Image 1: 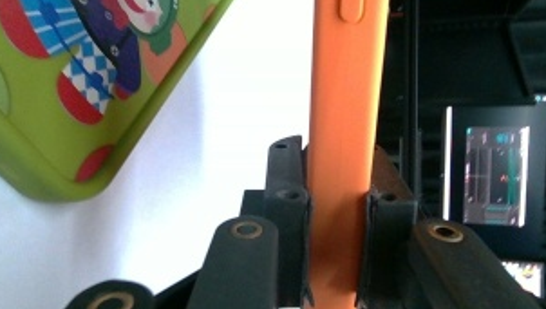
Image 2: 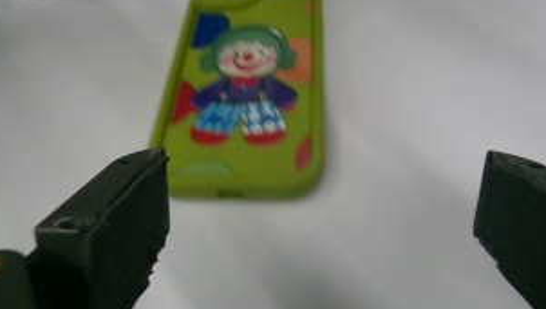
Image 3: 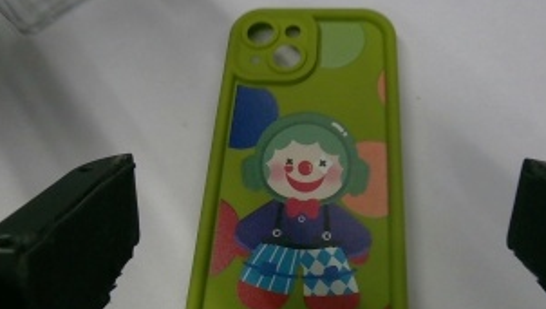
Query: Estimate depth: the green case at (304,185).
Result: 0.150 metres
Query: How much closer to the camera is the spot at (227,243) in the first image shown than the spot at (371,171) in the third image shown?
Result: 0.082 metres
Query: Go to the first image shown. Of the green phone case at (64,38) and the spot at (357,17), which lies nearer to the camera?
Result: the spot at (357,17)
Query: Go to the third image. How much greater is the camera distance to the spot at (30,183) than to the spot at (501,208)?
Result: 0.029 metres
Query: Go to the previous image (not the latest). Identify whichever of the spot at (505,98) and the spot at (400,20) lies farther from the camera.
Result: the spot at (400,20)
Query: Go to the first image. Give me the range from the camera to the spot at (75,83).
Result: 0.112 metres
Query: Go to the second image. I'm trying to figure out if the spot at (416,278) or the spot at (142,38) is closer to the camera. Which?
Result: the spot at (416,278)
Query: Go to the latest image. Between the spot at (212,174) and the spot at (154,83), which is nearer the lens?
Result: the spot at (212,174)
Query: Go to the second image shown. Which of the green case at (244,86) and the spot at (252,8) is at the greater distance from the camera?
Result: the spot at (252,8)
